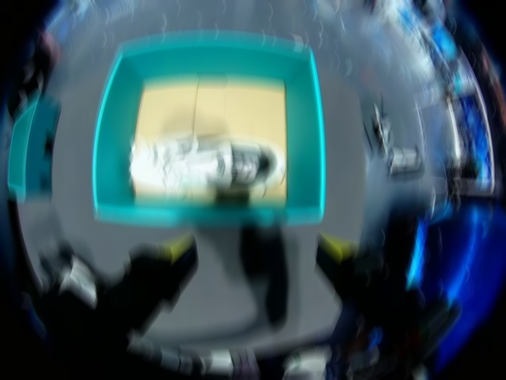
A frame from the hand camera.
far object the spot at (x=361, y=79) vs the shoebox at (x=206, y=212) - the spot at (x=361, y=79)
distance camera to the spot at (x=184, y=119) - 32.2 centimetres
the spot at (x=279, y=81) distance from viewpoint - 34.3 centimetres
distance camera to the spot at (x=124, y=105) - 23.3 centimetres
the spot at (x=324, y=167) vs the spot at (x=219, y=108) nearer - the spot at (x=324, y=167)
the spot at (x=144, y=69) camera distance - 23.4 centimetres
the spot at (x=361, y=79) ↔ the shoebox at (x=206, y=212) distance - 218.1 centimetres
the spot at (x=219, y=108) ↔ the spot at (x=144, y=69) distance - 20.2 centimetres
